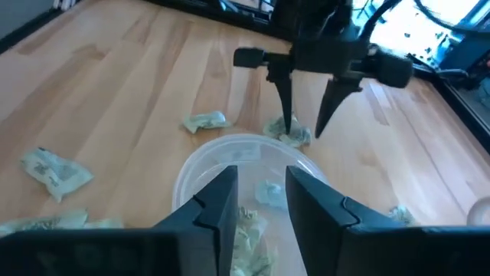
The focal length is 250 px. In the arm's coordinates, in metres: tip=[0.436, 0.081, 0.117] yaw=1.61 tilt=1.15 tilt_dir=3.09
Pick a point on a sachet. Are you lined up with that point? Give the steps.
Sachet: pixel (268, 190)
Where the gripper would land if lowered vertically: (225, 270)
Error right in the image ≈ 0.039 m
Error up in the image ≈ 0.076 m
Image right, in the arm's axes = (cos(yaw), sin(yaw)) = (cos(1.61), sin(1.61)) = (-0.039, 0.999)
Image up, in the arm's axes = (-sin(yaw), cos(yaw)) = (-0.999, -0.039)
Move = error right × image right + error up × image up = 0.039 × (-0.039, 0.999) + 0.076 × (-0.999, -0.039) = (-0.077, 0.036) m
Goal = tip + move = (0.436, 0.081) + (-0.077, 0.036) = (0.359, 0.117) m
Length of the move = √((-0.077)² + 0.036²) = 0.085 m
Lined up (within 0.02 m)? 0.085 ≥ 0.02, so no
